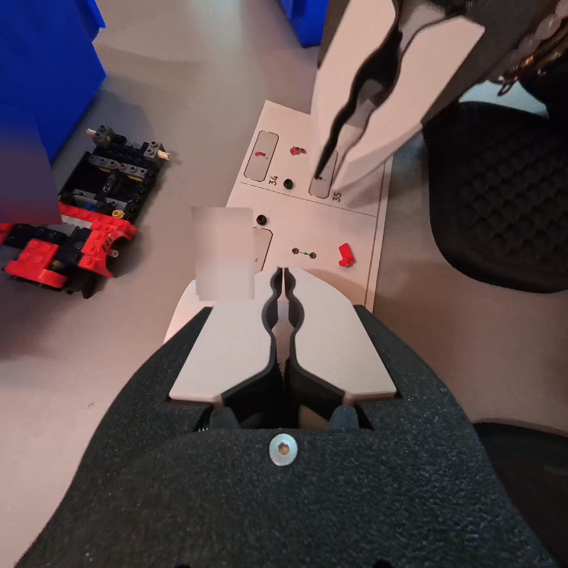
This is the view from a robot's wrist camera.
Q: quick q: the spot at pixel 348,214 under 0.09 m from the cam?
a: Yes
b: No
A: b
Q: Straight-line distance, the spot at pixel 264,36 to the spot at pixel 6,517?
a: 0.43 m
b: 0.25 m
A: a
Q: From this vantage point, how far off is the black quilted seat @ 498,199?
a: 0.19 m
b: 0.31 m
c: 0.11 m
d: 0.07 m
A: a
Q: How far back from the lens is the white instruction sheet @ 322,221?
a: 0.32 m
b: 0.19 m
c: 0.92 m
d: 0.55 m
A: b
Q: Say the depth of the spot at pixel 36,345.
a: 0.09 m
b: 0.05 m
c: 0.15 m
d: 0.03 m
A: c
Q: Checking: how far is the white instruction sheet @ 322,221 from the black quilted seat @ 498,199?
a: 0.14 m
b: 0.20 m
c: 0.07 m
d: 0.10 m
A: a
Q: What is the distance between the camera and the spot at pixel 6,517?
a: 0.12 m
b: 0.26 m
A: a
